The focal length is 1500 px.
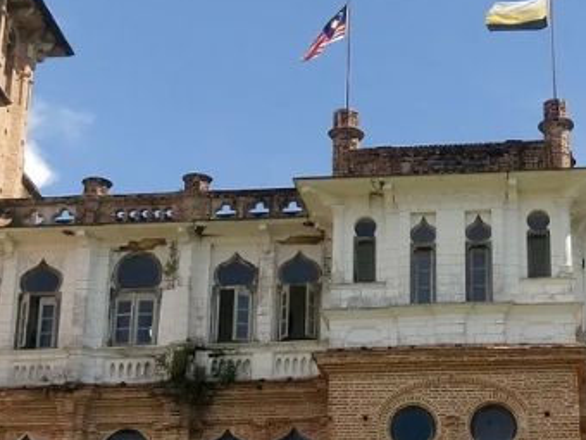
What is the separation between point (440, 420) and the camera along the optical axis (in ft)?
101

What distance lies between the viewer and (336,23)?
37221mm

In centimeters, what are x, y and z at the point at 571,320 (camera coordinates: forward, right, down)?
(3126, 587, 211)

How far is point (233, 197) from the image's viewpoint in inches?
1452

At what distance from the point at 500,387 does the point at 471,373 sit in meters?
0.68

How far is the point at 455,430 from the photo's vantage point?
101 ft

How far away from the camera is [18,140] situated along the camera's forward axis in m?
42.5

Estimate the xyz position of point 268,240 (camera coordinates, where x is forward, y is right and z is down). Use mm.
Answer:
(36296, -586, 502)

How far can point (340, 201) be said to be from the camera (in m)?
33.8

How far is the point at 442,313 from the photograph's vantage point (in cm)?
3185

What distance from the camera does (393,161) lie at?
3411cm

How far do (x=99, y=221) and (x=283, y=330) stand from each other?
5.39 meters

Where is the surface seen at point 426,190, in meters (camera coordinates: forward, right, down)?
(33.34, 2.97, -0.65)

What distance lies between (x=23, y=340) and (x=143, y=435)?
393 centimetres

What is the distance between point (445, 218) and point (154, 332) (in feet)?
25.5

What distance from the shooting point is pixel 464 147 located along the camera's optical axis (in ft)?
111

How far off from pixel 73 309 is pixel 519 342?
11.2m

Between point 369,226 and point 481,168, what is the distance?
9.32 ft
